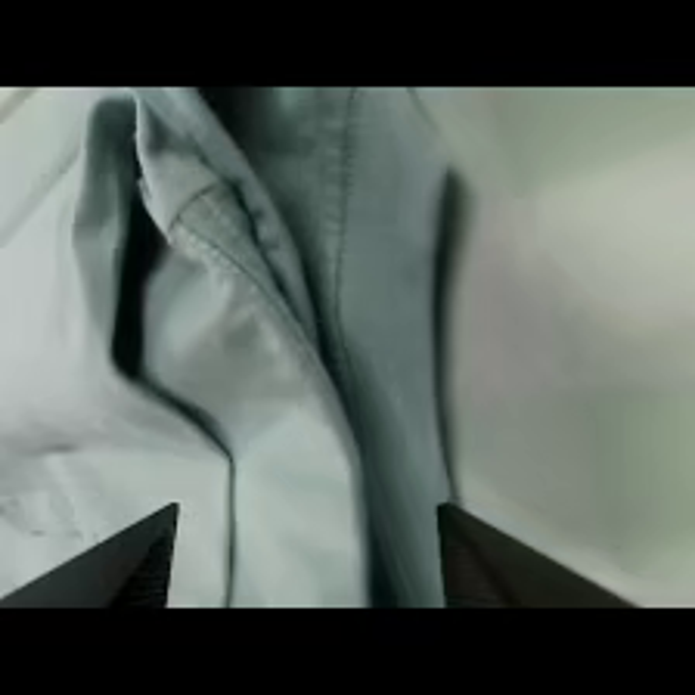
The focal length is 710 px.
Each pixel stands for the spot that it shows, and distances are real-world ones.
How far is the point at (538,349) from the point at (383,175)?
0.052 meters.
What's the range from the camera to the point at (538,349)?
0.151 meters.
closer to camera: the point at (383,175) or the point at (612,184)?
The point at (612,184).
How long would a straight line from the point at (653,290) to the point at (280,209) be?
0.092 meters.
